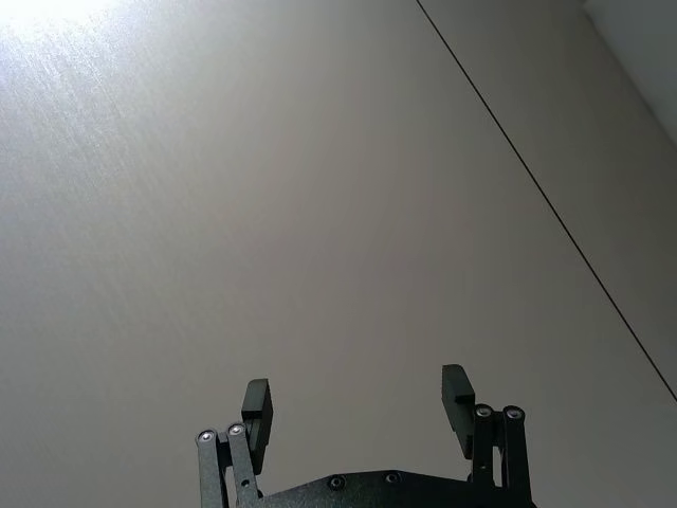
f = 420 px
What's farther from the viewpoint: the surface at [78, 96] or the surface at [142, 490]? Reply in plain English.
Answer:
It would be the surface at [78, 96].
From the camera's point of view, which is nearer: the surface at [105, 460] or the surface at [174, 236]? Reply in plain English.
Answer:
the surface at [105, 460]
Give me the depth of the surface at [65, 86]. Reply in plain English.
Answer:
Looks like 0.373m.
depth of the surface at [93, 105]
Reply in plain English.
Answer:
Its depth is about 0.377m.
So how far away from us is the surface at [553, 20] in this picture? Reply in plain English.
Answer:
Estimated at 0.781m.
